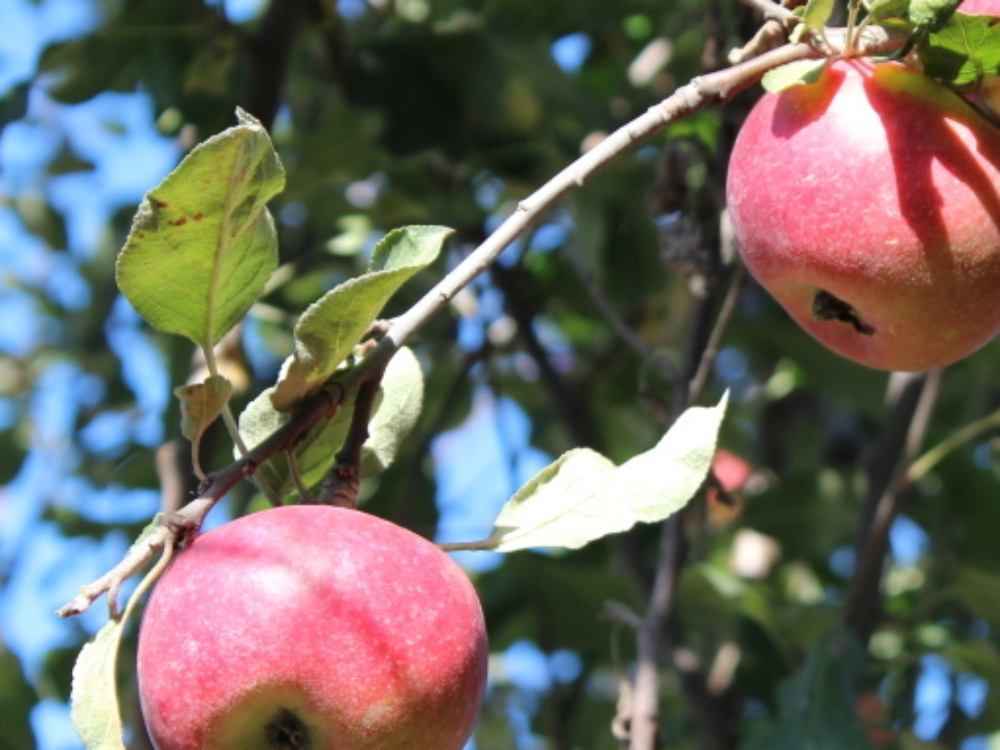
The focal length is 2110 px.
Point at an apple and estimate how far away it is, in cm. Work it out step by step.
Location: (312, 670)
Opposite edges: (143, 709), (484, 625)
Span in pixels = sqrt((484 - 143)^2 + (709 - 625)^2) = 351 px
Physical span ≈ 7.2 cm
Depth = focal length * physical span / span in pixels = 2110 * 7.2 / 351 = 43.3 cm
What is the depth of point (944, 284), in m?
0.46
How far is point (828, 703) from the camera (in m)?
0.67
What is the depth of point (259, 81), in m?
0.75
